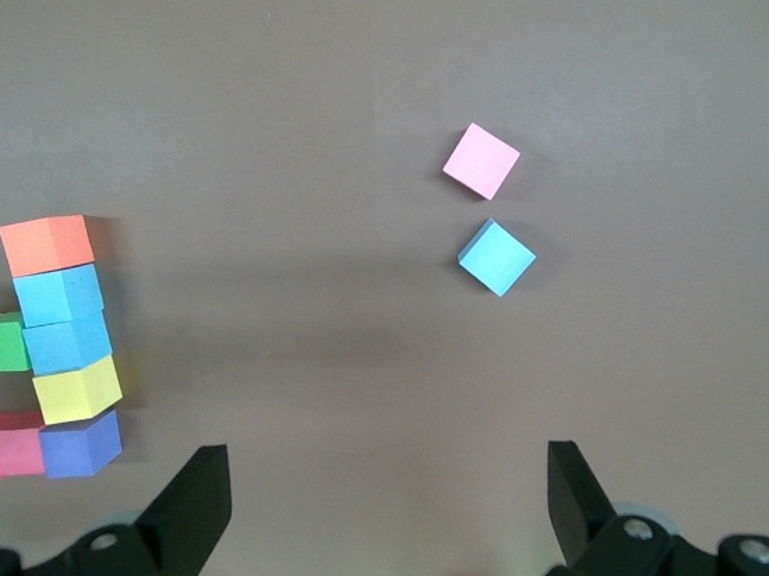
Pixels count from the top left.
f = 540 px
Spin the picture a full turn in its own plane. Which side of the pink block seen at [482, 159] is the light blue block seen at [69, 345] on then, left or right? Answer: Left
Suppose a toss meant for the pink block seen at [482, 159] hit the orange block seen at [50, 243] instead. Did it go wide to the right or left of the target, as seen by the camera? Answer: Left
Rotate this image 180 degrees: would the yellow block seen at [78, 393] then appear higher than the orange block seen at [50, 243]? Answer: Yes
